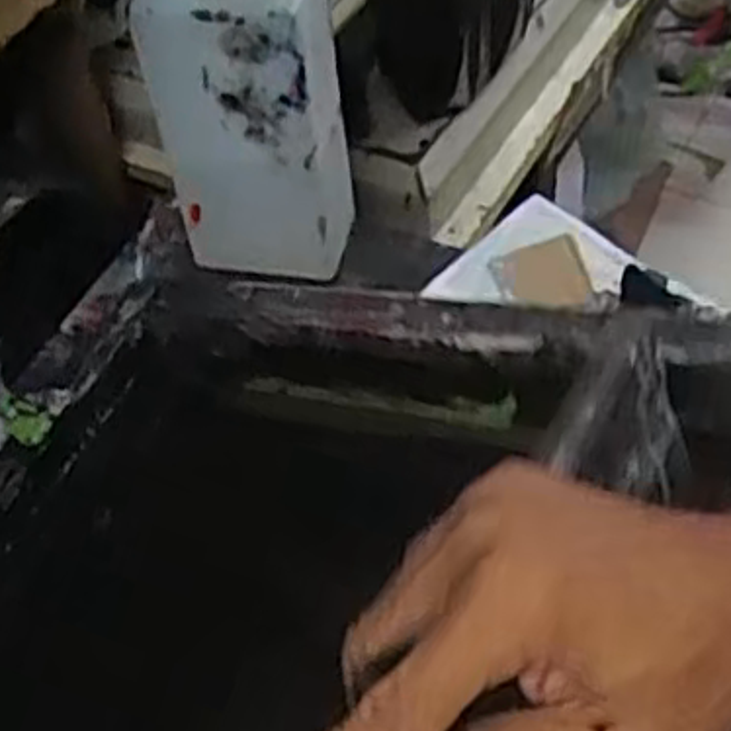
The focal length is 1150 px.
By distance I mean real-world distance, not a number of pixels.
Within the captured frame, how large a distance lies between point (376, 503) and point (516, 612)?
397mm

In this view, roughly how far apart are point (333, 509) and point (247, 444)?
0.065 metres

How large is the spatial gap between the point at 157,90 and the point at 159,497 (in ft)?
0.766

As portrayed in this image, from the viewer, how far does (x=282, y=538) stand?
685 mm

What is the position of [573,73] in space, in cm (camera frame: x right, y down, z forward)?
(16.0, -22.5, 90.7)

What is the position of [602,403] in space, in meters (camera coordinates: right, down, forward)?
(0.080, 0.013, 0.393)

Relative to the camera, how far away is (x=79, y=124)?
33.56 inches

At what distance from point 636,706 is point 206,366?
0.399 meters

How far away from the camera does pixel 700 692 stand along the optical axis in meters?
0.288

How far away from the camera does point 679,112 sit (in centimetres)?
168.5

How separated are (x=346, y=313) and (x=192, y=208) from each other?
15.8cm

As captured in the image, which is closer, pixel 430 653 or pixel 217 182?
pixel 430 653

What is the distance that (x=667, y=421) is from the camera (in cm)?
43.9

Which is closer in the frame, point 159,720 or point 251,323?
point 251,323

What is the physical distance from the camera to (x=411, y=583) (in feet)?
1.029

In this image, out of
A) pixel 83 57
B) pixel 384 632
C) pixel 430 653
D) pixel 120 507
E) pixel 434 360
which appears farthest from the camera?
pixel 83 57

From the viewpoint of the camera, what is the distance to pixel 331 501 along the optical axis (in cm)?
67.7

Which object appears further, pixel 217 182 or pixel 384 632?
pixel 217 182

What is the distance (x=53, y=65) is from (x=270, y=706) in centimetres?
46.6

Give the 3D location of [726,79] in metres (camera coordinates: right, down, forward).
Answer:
(0.486, -0.386, 1.598)

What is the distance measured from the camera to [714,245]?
1.809 meters

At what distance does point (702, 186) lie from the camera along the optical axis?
178.3 cm

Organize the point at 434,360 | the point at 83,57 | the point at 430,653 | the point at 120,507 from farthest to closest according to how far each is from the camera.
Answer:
the point at 83,57 → the point at 120,507 → the point at 434,360 → the point at 430,653
